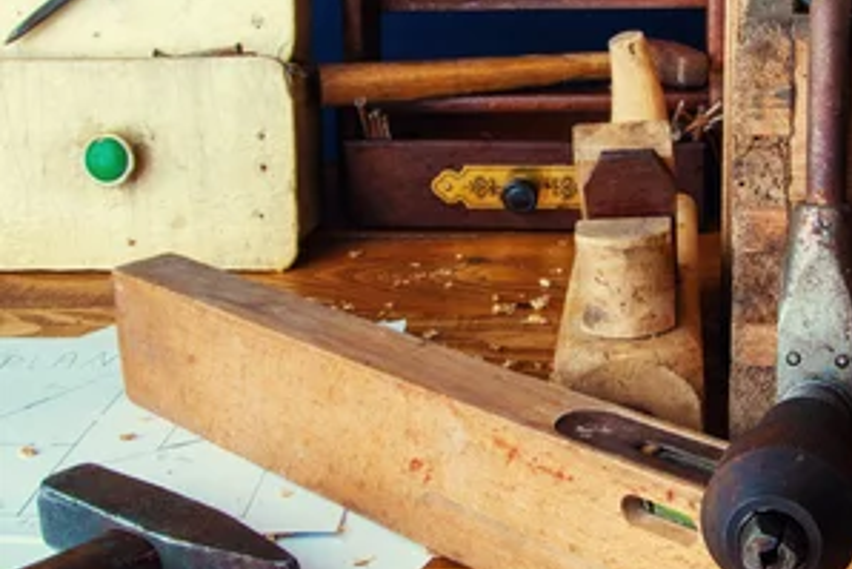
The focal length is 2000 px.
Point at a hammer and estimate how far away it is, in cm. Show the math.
Pixel: (496, 75)
Edge pixels: (321, 84), (704, 61)
Apparent span = √((704 - 321)² + (84 - 61)²) = 384 px
Real span ≈ 21.9 cm
Distance from the camera = focal length × real span / apparent span = 2000 × 21.9 / 384 = 114.1 cm
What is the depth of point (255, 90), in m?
1.083
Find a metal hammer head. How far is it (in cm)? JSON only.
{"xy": [181, 547], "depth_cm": 72.2}
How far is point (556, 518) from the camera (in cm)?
71.8
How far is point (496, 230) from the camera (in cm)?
118.4
